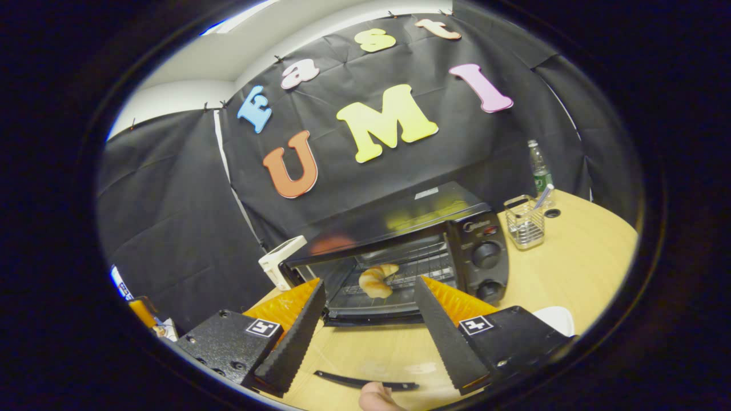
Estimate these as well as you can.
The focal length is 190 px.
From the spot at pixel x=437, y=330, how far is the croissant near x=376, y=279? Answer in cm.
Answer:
25.8 centimeters
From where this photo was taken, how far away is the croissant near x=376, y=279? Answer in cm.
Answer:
32.6 centimeters
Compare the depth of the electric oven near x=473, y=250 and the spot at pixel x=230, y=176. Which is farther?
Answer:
the spot at pixel x=230, y=176
